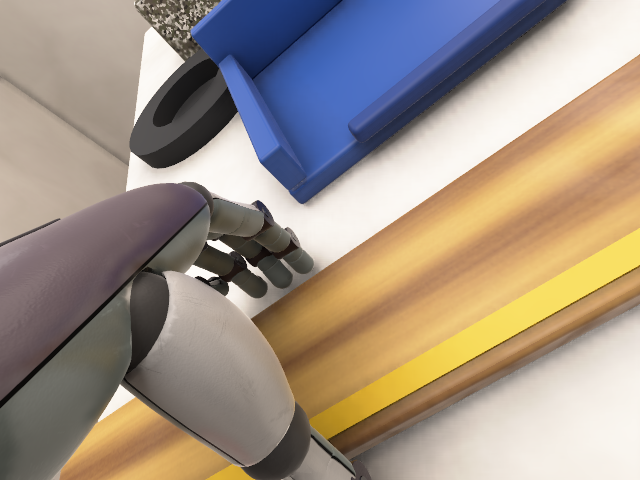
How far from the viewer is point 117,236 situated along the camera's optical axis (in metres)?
0.080

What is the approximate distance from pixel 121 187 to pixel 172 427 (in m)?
2.158

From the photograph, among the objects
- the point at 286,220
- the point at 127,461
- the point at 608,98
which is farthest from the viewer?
the point at 286,220

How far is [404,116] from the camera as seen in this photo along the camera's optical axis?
24.5cm

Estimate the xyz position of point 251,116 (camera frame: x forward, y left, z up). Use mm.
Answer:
(268, 51, 92)

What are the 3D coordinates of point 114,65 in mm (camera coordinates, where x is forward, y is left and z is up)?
(1860, 1066, 906)

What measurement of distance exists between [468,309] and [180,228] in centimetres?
11.8

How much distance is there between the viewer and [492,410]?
0.144 meters

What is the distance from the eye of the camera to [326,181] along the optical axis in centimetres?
25.9

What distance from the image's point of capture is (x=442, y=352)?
146 millimetres

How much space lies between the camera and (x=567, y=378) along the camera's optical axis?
5.38 inches

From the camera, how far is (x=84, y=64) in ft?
5.967

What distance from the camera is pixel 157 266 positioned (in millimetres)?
86

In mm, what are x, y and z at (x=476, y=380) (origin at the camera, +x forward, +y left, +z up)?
(138, -60, -54)

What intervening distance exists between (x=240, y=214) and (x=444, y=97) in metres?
0.175

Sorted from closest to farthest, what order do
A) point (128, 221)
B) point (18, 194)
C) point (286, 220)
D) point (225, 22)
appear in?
point (128, 221) < point (286, 220) < point (225, 22) < point (18, 194)

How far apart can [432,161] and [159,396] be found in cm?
19.8

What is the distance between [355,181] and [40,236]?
20.2 centimetres

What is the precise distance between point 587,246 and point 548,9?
0.586 ft

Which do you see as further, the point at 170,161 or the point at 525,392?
the point at 170,161

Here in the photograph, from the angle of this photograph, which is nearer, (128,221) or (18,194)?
(128,221)

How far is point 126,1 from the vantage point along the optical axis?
5.583 ft

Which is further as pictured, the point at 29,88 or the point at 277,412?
the point at 29,88
